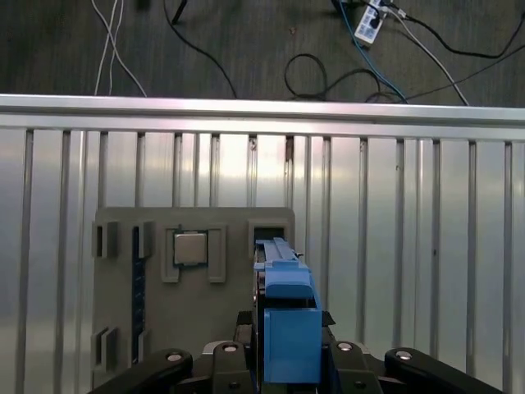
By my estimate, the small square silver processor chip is 33 cm from the camera.
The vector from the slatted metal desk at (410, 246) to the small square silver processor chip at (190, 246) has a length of 23 cm.
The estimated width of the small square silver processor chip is 3 cm.
